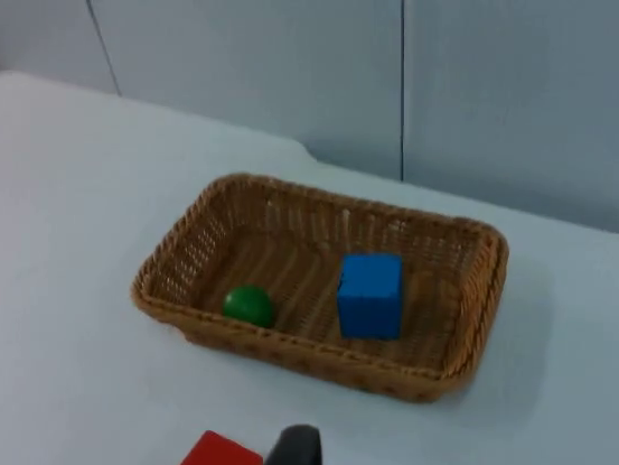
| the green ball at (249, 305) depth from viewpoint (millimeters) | 559 |
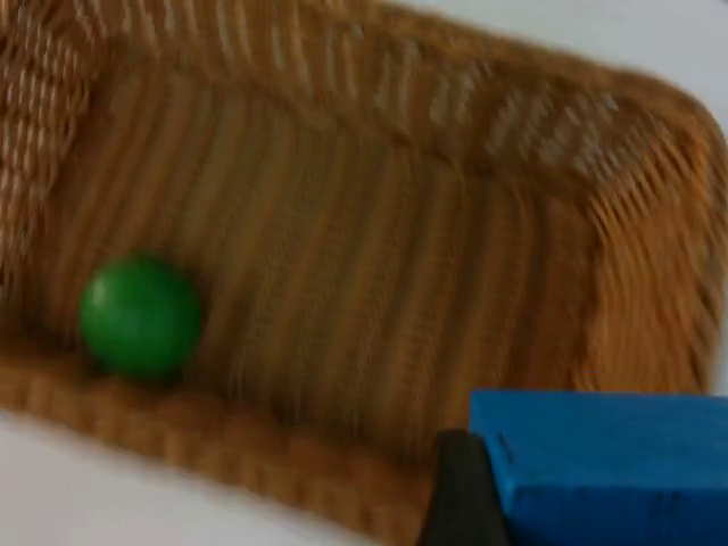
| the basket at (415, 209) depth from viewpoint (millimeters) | 298 |
